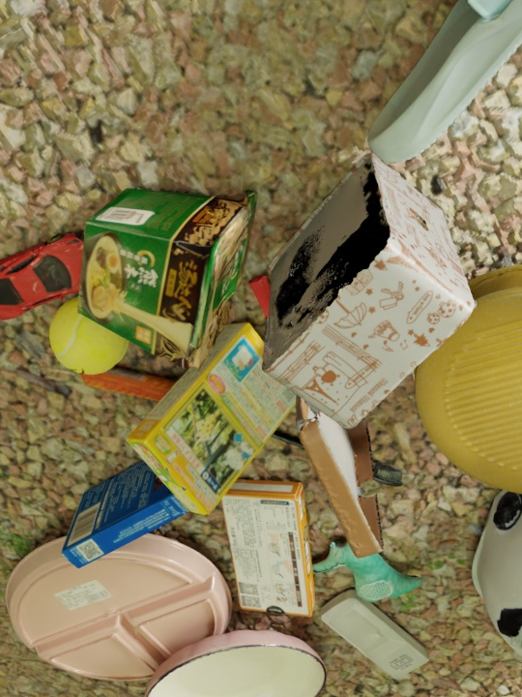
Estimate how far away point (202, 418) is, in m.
0.713
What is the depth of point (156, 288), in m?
0.623
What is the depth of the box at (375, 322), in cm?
66.4
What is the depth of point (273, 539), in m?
0.848
